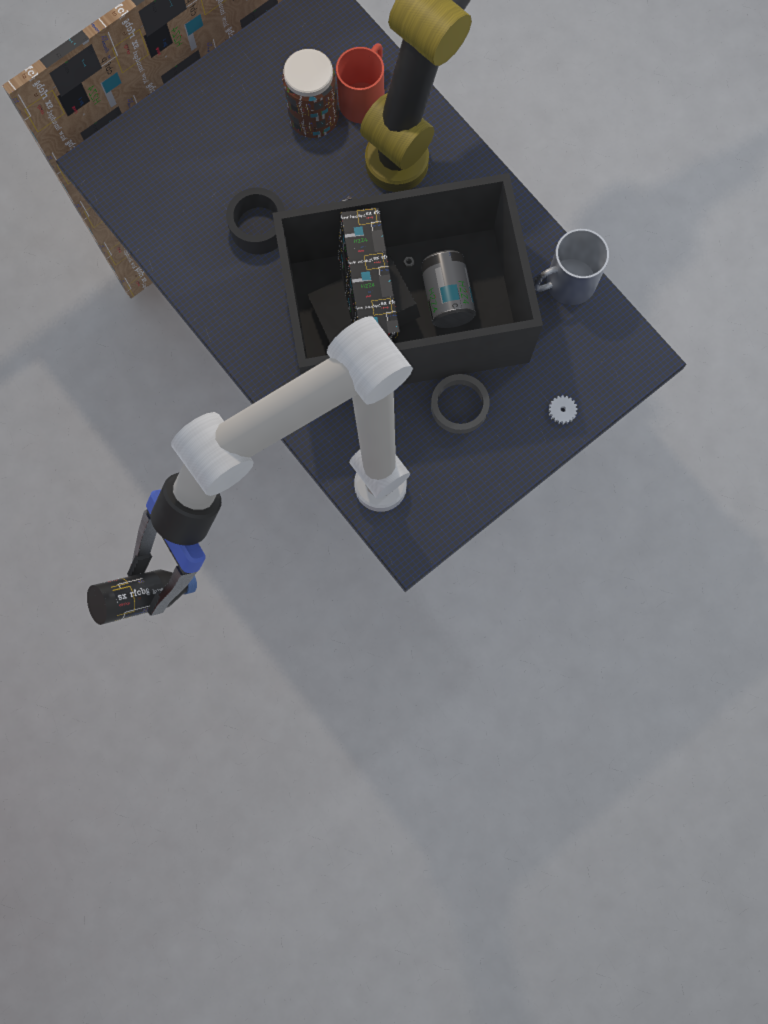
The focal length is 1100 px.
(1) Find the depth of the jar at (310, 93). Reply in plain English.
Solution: Looks like 1.80 m.
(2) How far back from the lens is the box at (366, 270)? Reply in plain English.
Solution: Somewhere near 1.68 m.
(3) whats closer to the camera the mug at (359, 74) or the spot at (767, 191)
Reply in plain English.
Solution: Closer: the mug at (359, 74)
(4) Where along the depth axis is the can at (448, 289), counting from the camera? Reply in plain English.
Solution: I'd say 1.80 m.
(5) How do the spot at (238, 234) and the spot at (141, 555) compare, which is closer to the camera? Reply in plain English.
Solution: It looks like the spot at (141, 555) is nearer.
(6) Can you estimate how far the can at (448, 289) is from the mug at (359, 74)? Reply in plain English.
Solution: It comes to 0.45 m.
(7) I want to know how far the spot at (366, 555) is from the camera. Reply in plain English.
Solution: Approximately 2.40 m.
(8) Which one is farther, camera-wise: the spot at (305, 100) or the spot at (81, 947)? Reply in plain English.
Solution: That's the spot at (81, 947).
